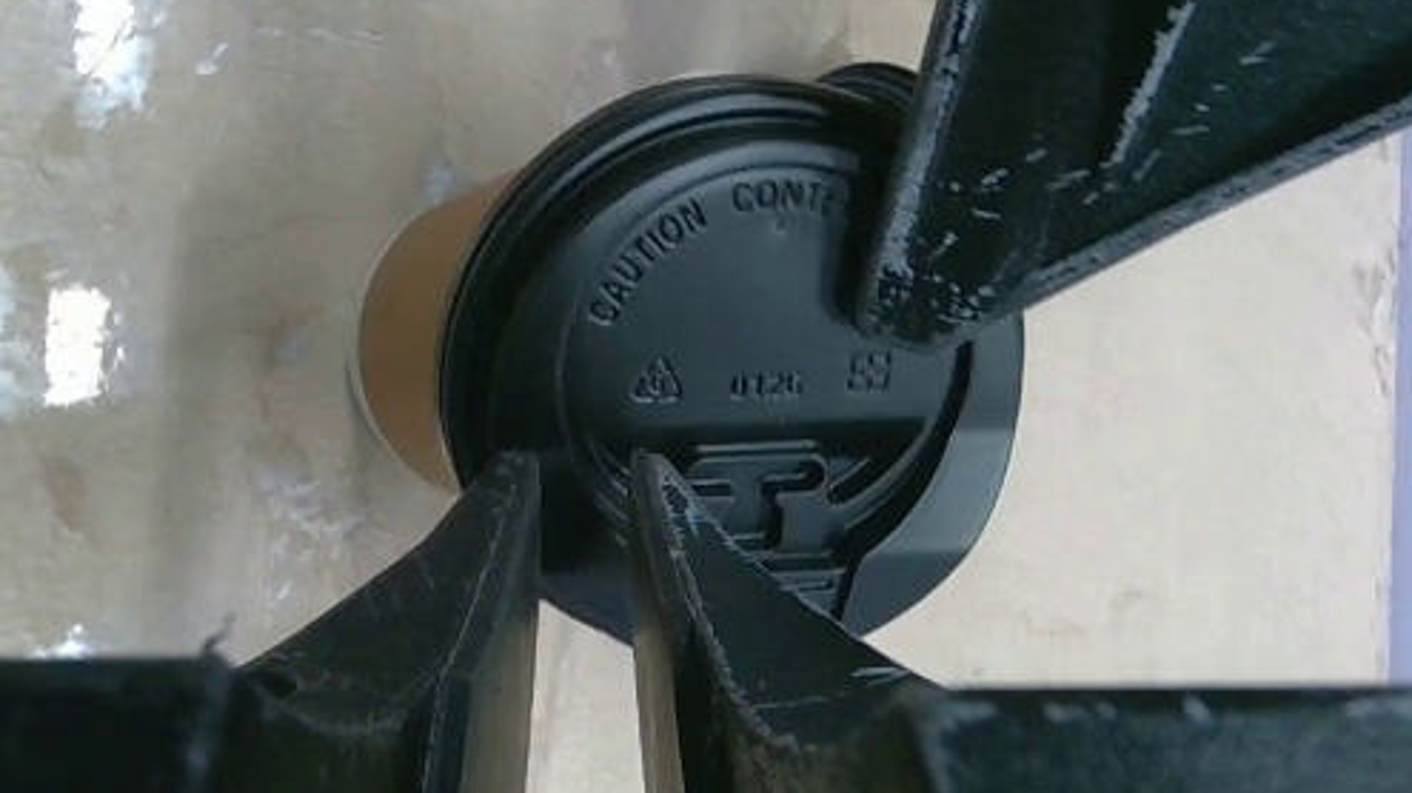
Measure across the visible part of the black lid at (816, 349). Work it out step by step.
Real size ≈ 8.5 cm
Edges: (446, 349), (1019, 349)
Size in pixels = 1019 - 446 = 573 px
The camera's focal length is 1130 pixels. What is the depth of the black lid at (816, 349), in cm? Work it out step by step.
Depth = focal length × real size / size in pixels = 1130 × 8.5 / 573 = 16.8 cm
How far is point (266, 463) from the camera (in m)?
0.22
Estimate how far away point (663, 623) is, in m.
0.09
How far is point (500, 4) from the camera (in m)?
0.26
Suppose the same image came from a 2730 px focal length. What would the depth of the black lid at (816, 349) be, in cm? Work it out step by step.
Depth = focal length × real size / size in pixels = 2730 × 8.5 / 573 = 40.5 cm
